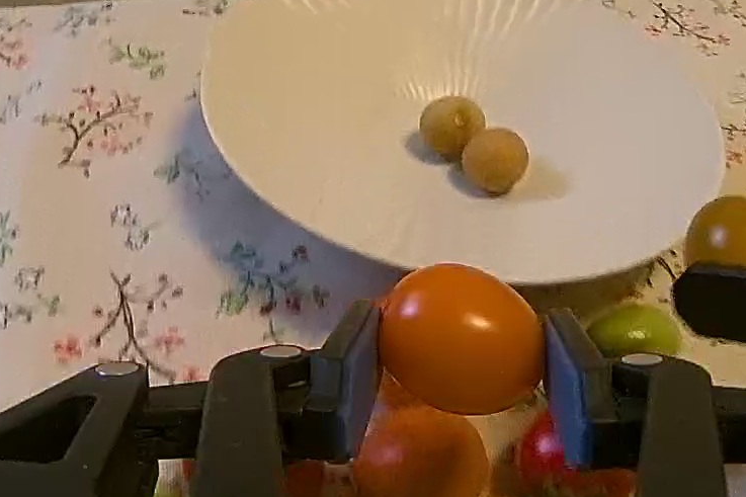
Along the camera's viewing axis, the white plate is 12.8 in out.
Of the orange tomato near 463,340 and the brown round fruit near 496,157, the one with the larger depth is the brown round fruit.
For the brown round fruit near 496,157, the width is 1.0 in.
